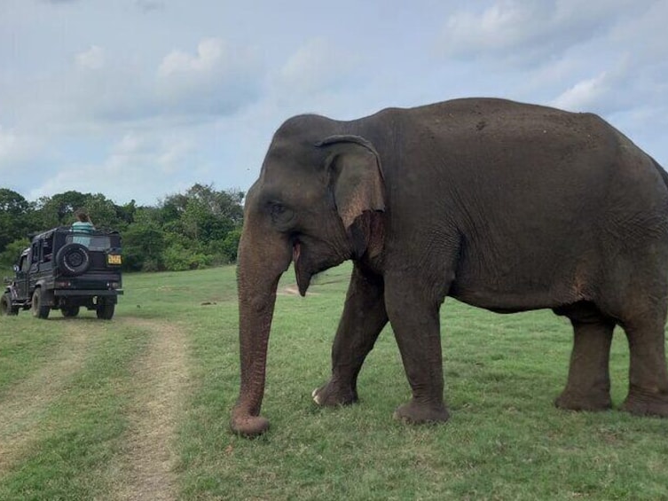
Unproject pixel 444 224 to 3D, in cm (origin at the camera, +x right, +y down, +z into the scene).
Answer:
(93, -22, 589)

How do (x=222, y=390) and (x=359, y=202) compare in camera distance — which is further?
(x=222, y=390)

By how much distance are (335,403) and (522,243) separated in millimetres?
2329

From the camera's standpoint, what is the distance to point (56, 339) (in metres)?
13.4

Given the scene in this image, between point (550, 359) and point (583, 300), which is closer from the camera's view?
point (583, 300)

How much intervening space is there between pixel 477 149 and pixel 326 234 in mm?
1480

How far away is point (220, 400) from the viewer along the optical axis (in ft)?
23.6

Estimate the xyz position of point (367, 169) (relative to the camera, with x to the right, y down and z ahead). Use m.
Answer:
(0.27, -0.65, 5.66)

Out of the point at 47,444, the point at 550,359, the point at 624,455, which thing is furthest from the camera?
the point at 550,359

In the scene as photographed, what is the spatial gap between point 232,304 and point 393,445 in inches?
684

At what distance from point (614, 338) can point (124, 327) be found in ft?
34.0

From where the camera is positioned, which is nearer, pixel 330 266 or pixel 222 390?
pixel 330 266

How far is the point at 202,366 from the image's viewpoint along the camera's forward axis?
9.64 m

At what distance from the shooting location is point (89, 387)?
28.5 feet

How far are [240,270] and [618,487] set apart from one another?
3262mm

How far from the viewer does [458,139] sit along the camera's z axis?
19.8 feet

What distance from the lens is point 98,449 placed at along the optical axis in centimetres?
569

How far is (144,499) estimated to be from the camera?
467cm

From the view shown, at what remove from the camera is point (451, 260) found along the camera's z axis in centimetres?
589

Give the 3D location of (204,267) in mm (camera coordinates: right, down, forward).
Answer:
(-10265, 1334, 55573)

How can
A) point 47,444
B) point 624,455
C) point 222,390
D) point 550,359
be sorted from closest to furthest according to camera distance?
point 624,455 < point 47,444 < point 222,390 < point 550,359

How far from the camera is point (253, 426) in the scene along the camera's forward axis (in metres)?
5.65

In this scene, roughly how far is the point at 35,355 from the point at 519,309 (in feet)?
27.9
